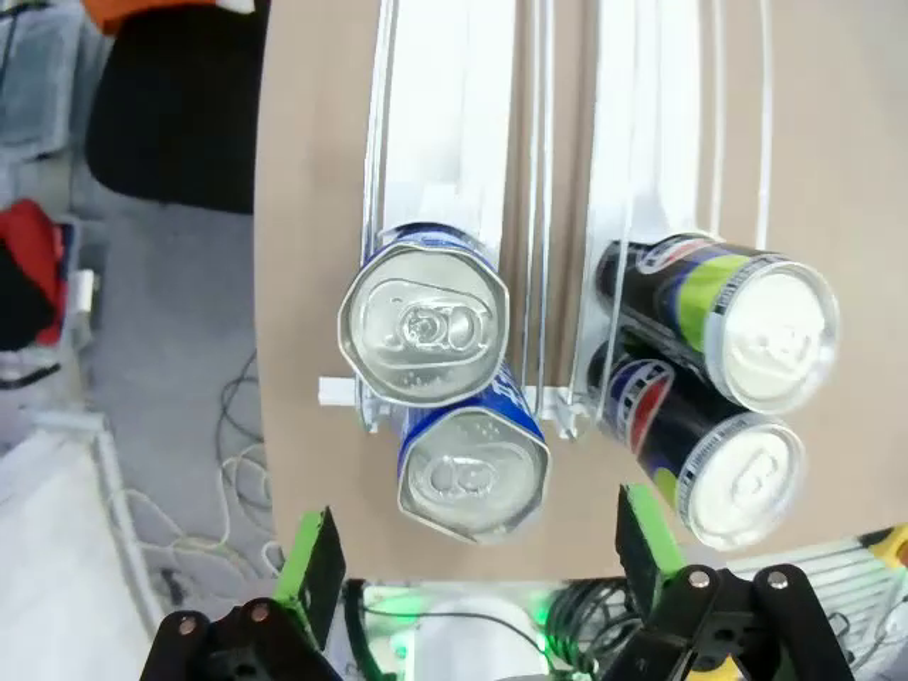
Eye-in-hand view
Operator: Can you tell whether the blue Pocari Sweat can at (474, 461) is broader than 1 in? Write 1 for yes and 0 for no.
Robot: 1
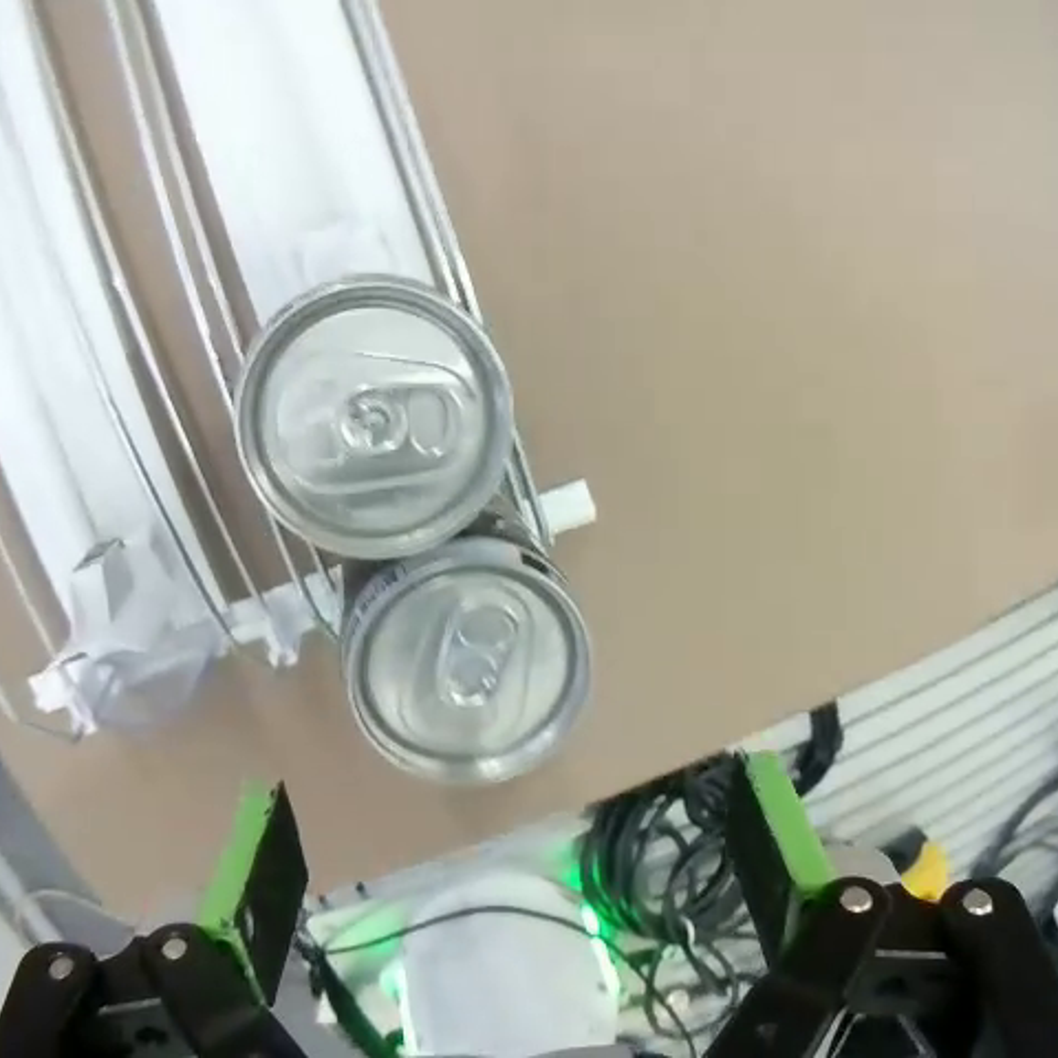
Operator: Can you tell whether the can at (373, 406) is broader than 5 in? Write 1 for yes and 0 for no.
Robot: 0
